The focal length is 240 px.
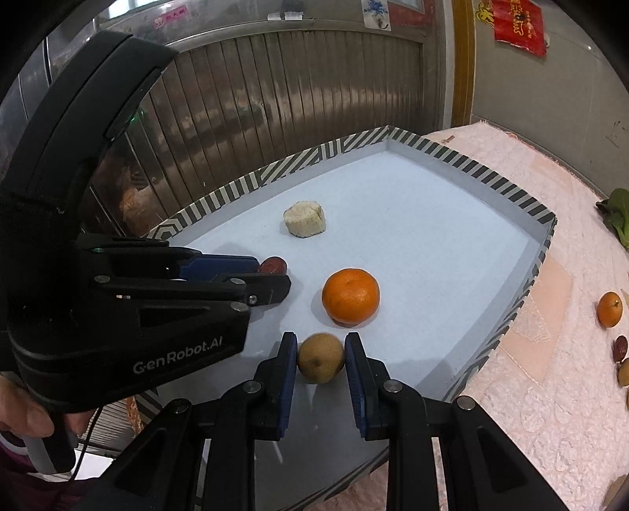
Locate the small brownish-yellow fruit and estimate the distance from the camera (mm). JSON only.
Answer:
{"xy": [321, 357], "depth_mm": 108}

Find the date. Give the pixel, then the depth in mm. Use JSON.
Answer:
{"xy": [274, 265], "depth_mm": 156}

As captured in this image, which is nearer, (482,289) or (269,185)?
(482,289)

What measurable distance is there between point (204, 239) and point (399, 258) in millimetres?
171

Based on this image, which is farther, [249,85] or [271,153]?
[271,153]

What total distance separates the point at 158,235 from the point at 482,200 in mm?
317

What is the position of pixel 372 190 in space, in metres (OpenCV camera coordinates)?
(0.055, -0.086, 0.222)

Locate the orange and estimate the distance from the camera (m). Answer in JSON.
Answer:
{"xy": [350, 296], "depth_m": 0.125}

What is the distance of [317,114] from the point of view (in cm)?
35.1

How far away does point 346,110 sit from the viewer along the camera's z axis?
0.375m

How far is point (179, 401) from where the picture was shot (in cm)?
6.4

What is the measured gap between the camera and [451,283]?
0.150m

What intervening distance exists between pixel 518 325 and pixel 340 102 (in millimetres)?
437

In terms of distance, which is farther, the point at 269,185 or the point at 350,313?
the point at 269,185

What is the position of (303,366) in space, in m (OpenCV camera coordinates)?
(-0.006, 0.042, 0.110)

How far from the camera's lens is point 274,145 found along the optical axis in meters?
0.349

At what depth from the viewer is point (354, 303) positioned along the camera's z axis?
124mm

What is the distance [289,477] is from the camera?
9.1 centimetres

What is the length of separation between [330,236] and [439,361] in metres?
0.121

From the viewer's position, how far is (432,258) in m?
0.164
